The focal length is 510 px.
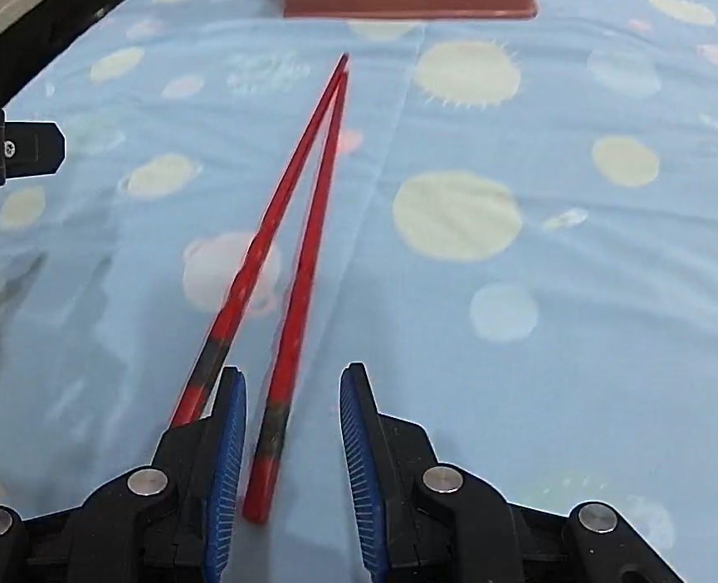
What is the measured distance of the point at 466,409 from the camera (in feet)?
0.527

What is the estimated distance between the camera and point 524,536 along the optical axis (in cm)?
7.5

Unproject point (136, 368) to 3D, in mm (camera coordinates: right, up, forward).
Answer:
(-83, -30, 180)

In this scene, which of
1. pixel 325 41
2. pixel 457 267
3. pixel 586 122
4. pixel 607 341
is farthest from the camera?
pixel 325 41

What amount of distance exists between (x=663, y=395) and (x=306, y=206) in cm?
16.2

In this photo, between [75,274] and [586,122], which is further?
[586,122]

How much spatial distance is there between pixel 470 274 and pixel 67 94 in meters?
0.315

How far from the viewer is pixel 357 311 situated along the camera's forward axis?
18.7 cm

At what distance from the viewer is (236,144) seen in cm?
25.1

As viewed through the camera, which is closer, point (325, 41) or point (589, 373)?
point (589, 373)

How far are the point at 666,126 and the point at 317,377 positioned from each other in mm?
219

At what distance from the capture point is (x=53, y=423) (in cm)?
16.7

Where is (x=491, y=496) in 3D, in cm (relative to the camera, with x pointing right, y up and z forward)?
(2.2, -3.3, 7.7)

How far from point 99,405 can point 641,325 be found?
0.202 meters

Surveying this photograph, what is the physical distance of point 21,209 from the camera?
24.4 centimetres

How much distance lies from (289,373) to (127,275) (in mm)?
91

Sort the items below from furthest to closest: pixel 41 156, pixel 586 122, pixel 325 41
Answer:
pixel 325 41 → pixel 586 122 → pixel 41 156

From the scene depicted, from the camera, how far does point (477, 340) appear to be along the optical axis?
6.87 inches

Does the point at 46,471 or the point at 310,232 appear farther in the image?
the point at 310,232

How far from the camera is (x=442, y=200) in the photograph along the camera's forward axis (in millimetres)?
214

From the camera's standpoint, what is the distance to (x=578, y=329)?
172 millimetres

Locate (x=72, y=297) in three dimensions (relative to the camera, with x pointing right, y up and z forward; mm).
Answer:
(-126, -4, 203)

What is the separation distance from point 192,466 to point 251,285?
119 millimetres
